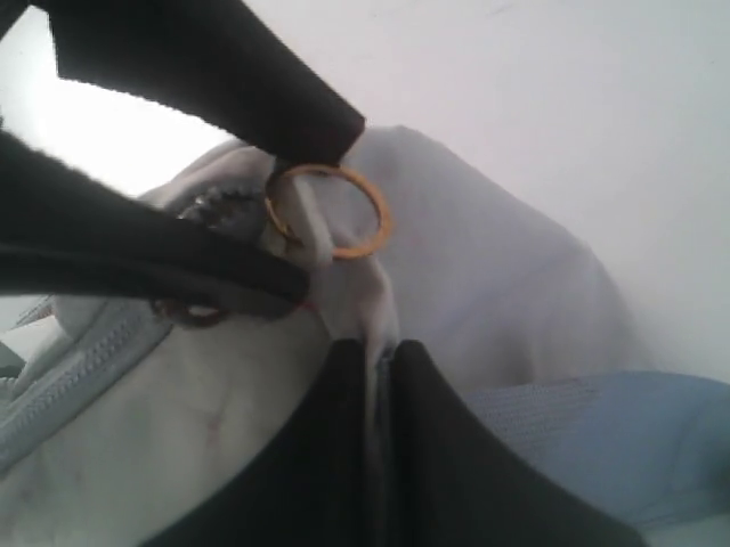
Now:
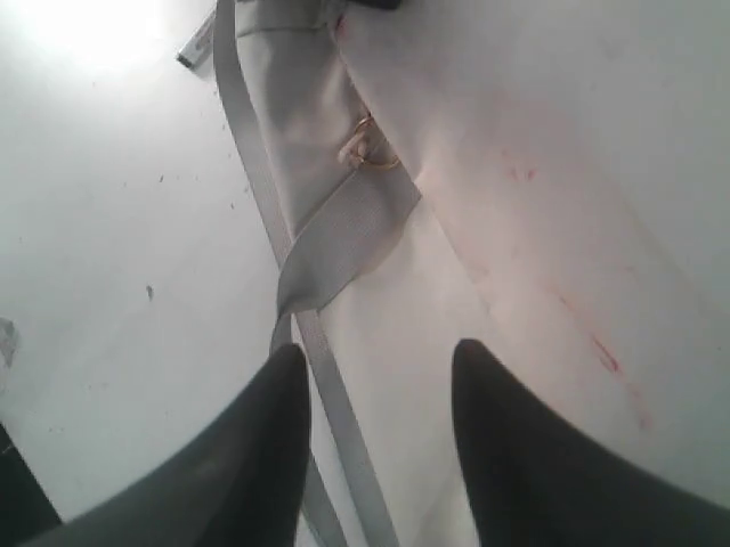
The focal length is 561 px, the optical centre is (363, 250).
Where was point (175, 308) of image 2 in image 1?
out of view
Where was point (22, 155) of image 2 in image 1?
out of view
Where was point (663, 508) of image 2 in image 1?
on the gripper
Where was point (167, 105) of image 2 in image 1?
out of view
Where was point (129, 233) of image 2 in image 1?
out of view
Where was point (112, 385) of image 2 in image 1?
out of view
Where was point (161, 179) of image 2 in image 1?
out of view
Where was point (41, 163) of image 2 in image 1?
out of view
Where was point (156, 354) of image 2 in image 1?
out of view
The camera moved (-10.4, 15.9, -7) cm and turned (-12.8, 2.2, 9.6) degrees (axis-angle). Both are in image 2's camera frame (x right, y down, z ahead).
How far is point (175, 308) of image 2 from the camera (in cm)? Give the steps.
Match in image 1: out of view, so can't triangulate
Estimated depth ≈ 37.6 cm
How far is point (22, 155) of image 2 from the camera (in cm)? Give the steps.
Match in image 1: out of view, so can't triangulate
Estimated depth ≈ 48.5 cm
